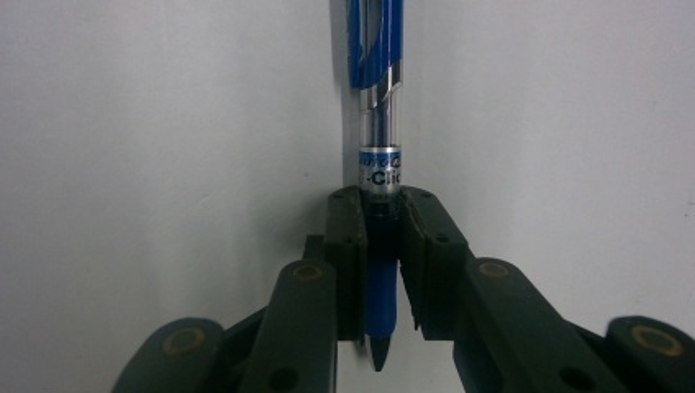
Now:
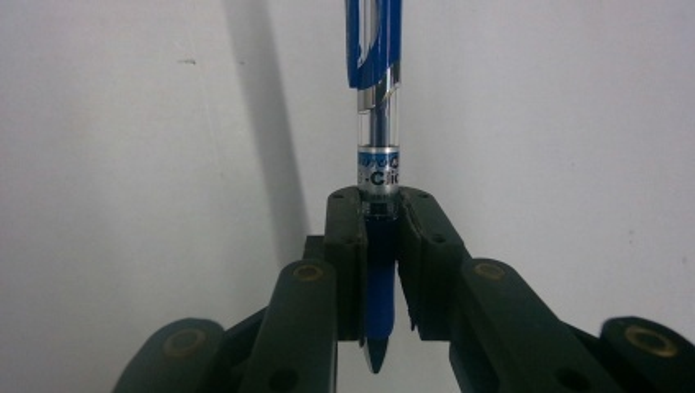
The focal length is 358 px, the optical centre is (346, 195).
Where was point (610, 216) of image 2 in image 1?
[688, 166]
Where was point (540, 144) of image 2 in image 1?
[638, 47]
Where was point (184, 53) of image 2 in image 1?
out of view
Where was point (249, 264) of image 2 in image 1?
[206, 135]
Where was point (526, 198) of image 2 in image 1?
[599, 121]
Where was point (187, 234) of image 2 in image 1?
[108, 68]
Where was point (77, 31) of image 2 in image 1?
out of view
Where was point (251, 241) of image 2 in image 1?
[212, 100]
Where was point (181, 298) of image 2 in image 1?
[94, 168]
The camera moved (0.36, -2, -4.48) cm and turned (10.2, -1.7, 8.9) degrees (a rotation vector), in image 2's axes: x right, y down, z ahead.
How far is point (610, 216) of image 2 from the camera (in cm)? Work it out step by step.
In image 1: (688, 166)
Lens distortion: small
With the camera's turn undone = (688, 166) rotated by (-10.2, 1.7, -8.9) degrees = (701, 175)
Shift in x = 701 - 610 = 91 px
Pixels from centre = 701 - 346 = 355 px
Depth = (focal length * move right - pixels from centre * move ahead) / shift = (358 * 0.36 - 355 * (-4.48)) / 91 = (128.88 - (-1590.4)) / 91 = 1719.28 / 91 = 18.9 cm
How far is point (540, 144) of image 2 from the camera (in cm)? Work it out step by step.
In image 1: (638, 47)
Lens distortion: small
With the camera's turn undone = (638, 47) rotated by (-10.2, 1.7, -8.9) degrees = (615, 73)
Shift in x = 615 - 540 = 75 px
Pixels from centre = 615 - 346 = 269 px
Depth = (focal length * move right - pixels from centre * move ahead) / shift = (358 * 0.36 - 269 * (-4.48)) / 75 = (128.88 - (-1205.12)) / 75 = 1334 / 75 = 17.8 cm
